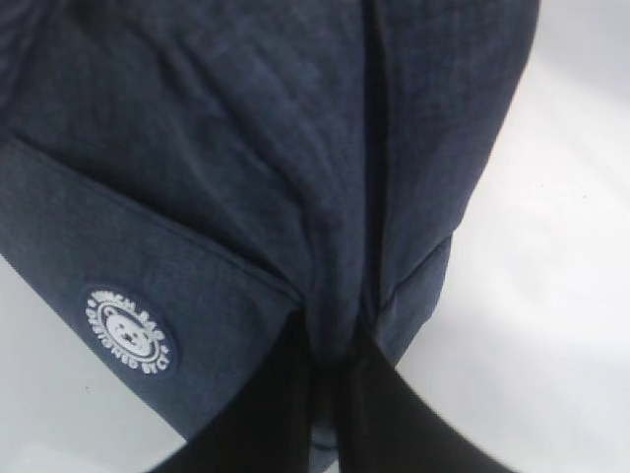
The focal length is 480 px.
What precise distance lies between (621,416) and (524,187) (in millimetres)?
144

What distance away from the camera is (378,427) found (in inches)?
2.83

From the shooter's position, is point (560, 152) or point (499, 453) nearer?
point (499, 453)

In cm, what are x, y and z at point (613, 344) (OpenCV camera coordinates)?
(16.2, 6.7, 26.4)

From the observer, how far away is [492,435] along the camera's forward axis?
231 mm

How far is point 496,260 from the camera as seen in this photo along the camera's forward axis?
288mm

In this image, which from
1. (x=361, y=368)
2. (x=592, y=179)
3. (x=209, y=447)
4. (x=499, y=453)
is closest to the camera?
(x=209, y=447)

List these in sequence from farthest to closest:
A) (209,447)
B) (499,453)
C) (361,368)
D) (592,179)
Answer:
(592,179) → (499,453) → (361,368) → (209,447)

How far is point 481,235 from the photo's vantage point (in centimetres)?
29.7

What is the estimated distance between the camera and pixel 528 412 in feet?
0.785

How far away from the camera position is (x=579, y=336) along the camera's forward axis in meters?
0.265

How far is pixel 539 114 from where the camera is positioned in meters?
0.364

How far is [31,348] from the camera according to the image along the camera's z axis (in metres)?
0.232

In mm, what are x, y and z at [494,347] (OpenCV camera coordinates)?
(95, 67, 257)

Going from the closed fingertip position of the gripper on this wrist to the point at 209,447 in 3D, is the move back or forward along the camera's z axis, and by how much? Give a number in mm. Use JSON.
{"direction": "back", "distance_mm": 54}

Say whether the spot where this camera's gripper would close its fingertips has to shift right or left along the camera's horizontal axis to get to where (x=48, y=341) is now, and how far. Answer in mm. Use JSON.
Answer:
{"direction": "left", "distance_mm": 130}

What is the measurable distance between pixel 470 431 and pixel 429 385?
26 millimetres

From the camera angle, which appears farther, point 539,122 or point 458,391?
point 539,122

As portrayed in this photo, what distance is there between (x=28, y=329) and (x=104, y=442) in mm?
69

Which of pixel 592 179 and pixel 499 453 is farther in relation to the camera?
pixel 592 179

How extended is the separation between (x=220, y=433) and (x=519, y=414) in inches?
8.37

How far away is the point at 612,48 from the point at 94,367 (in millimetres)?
462

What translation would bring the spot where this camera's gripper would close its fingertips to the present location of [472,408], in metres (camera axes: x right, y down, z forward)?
(0.075, 0.060, 0.117)

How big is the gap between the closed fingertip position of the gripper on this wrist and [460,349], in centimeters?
15.7

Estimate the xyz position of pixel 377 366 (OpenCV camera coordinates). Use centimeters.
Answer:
(1.2, 2.7, 9.0)

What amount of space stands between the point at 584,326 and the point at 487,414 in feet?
0.263

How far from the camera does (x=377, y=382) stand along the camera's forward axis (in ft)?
0.278
